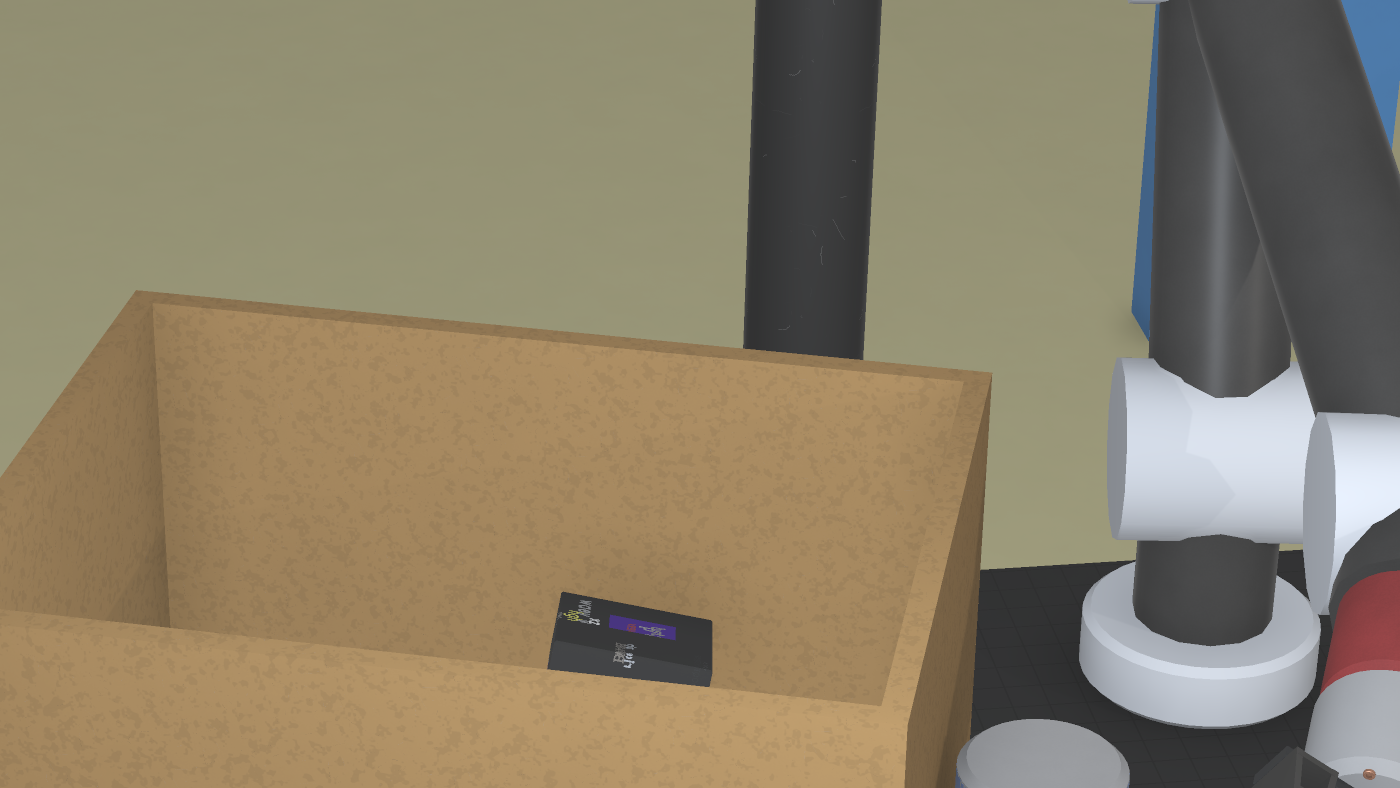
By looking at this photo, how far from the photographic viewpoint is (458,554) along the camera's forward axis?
5.740 feet

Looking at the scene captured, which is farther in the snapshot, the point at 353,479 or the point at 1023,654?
the point at 1023,654

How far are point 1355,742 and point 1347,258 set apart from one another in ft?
0.88

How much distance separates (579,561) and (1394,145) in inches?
96.70

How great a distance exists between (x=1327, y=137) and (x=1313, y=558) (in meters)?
0.19

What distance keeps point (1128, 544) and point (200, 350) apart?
5.393 ft

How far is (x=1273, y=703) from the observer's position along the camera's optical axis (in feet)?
5.96

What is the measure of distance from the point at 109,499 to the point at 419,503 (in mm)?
148

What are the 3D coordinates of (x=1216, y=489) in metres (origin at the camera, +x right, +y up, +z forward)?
(0.246, -0.045, 1.768)

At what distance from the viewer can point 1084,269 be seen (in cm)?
374.0

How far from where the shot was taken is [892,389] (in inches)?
65.73

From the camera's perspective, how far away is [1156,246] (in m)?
1.79

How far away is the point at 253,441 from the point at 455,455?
97 millimetres

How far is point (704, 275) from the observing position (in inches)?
146.12

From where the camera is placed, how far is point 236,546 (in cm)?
177.0

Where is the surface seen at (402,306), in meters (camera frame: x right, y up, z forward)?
(-0.291, 0.086, 3.637)

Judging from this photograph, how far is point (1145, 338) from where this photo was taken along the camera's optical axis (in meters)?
3.60

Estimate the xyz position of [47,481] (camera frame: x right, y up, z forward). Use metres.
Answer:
(-0.280, -0.037, 1.592)

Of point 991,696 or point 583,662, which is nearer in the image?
point 583,662

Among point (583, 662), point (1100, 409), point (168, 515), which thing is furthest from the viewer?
point (1100, 409)

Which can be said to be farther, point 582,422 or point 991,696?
point 991,696

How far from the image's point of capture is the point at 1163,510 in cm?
177.6

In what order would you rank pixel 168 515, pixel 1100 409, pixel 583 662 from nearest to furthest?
pixel 583 662 < pixel 168 515 < pixel 1100 409
